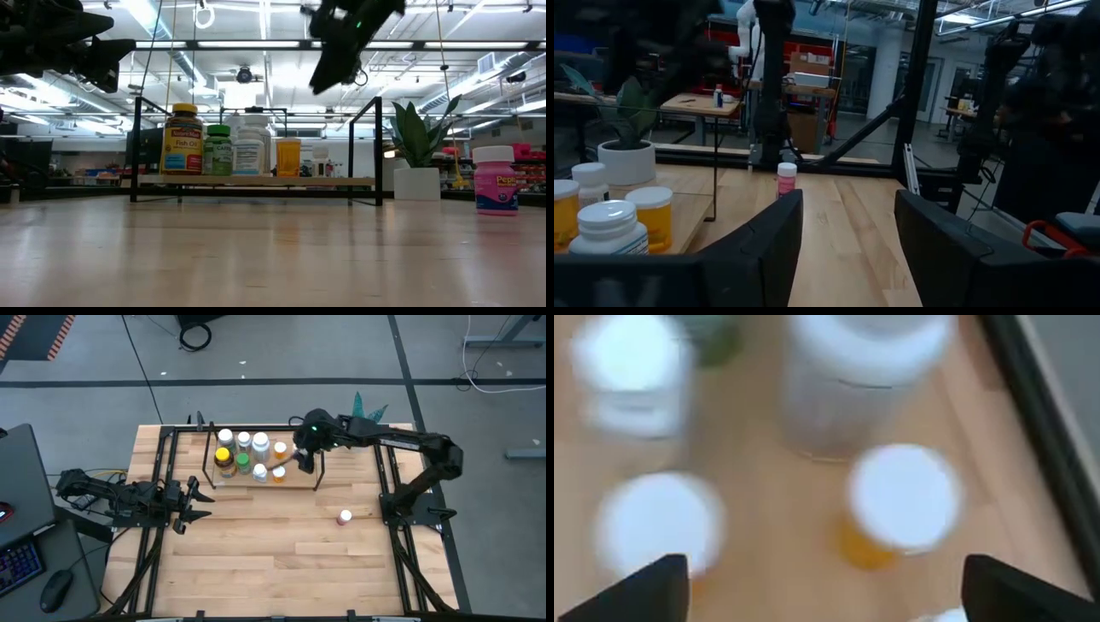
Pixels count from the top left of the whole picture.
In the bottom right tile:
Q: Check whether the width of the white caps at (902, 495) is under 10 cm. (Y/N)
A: Y.
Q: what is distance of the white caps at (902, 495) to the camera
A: 21.8 cm.
